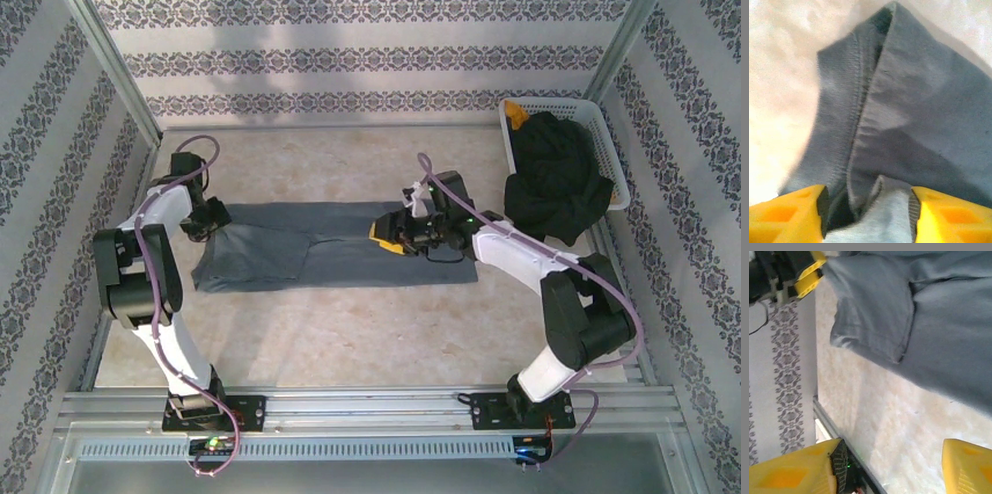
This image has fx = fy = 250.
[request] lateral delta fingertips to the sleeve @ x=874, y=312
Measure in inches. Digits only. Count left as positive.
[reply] +1.1
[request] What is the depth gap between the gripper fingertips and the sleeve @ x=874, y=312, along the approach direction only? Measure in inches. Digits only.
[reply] 11.5
